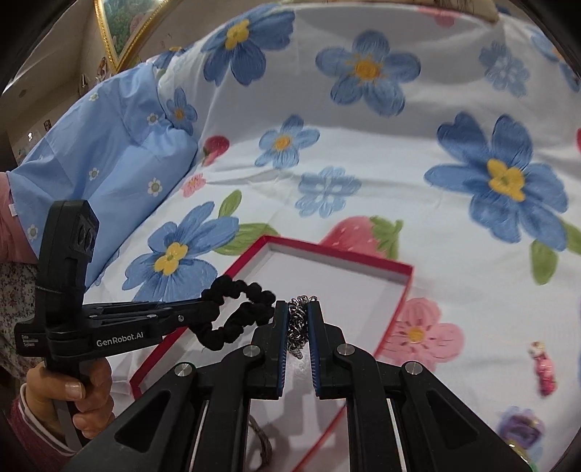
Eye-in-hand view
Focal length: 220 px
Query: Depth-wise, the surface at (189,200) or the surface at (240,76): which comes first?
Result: The surface at (240,76)
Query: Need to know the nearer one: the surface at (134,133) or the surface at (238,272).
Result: The surface at (238,272)
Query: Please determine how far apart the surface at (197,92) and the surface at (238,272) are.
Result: Roughly 51.9 centimetres
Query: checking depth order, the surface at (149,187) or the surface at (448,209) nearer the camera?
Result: The surface at (448,209)
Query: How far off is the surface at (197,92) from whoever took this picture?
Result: Roughly 45.6 centimetres
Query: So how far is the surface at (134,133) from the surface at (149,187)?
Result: Roughly 27.9 centimetres
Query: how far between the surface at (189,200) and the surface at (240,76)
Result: Roughly 32.1 centimetres
